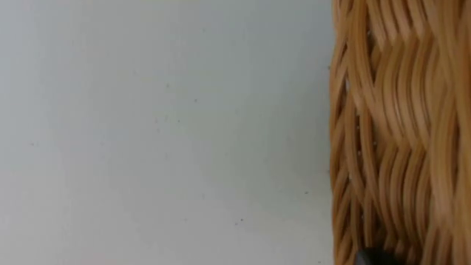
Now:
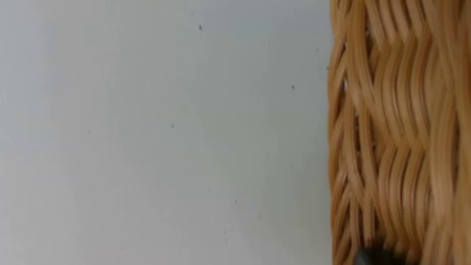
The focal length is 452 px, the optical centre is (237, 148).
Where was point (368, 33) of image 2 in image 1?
moved
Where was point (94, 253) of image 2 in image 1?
[3, 160]
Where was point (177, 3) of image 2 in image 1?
out of view
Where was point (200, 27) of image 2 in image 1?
out of view
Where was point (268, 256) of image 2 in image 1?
[211, 153]
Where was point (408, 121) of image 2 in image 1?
moved
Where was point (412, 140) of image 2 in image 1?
moved
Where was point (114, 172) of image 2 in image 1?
[16, 64]
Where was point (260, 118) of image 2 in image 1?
out of view
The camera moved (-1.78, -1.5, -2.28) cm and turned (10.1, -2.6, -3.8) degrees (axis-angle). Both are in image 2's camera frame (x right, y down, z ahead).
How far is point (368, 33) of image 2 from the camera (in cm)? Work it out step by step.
In image 1: it moved, so can't triangulate
Estimated depth ≈ 12.1 cm
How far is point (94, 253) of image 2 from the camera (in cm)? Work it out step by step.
In image 1: (3, 160)
Lens distortion: small
With the camera's turn undone = (3, 160) rotated by (-10.1, 2.6, 3.8) degrees = (22, 225)
Parallax in x = 22 - 94 = -72 px
Pixels from centre = 22 - 237 = -215 px
Depth = (focal length × move right - pixels from centre × move ahead) / parallax = (452 × (-1.78) - (-215) × (-2.28)) / (-72) = (-804.56 - 490.2) / (-72) = -1294.76 / (-72) = 18.0 cm
